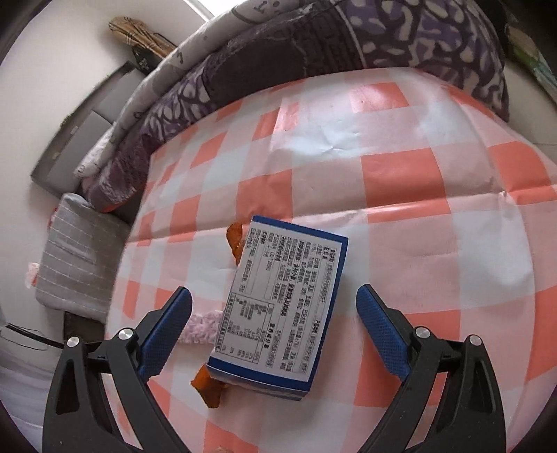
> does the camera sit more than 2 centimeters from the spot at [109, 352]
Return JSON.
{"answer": true}
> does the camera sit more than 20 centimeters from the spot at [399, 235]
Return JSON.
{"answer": false}
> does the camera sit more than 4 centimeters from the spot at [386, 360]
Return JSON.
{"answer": true}
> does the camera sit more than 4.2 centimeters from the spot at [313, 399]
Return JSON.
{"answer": true}
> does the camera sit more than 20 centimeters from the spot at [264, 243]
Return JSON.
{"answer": false}
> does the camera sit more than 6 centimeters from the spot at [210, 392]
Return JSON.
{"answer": true}
